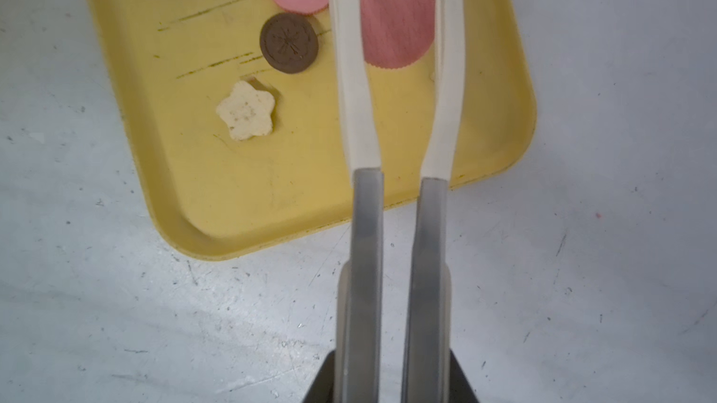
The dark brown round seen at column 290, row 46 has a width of 3.0 cm.
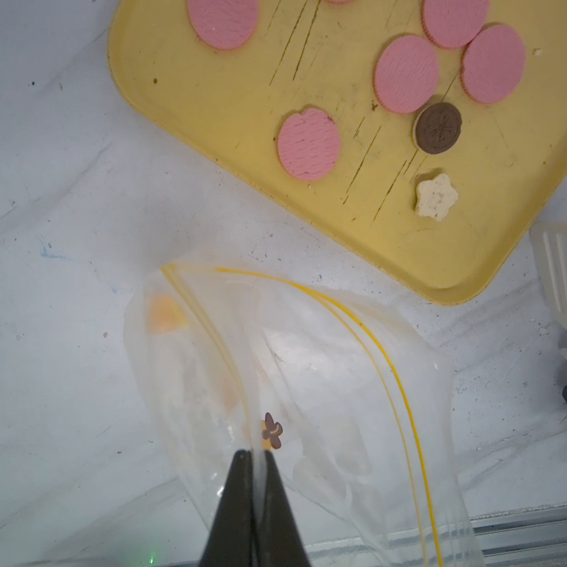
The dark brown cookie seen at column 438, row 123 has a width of 3.2 cm.
